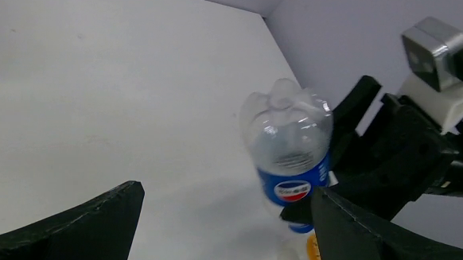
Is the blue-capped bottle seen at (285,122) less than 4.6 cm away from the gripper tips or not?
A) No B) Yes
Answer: A)
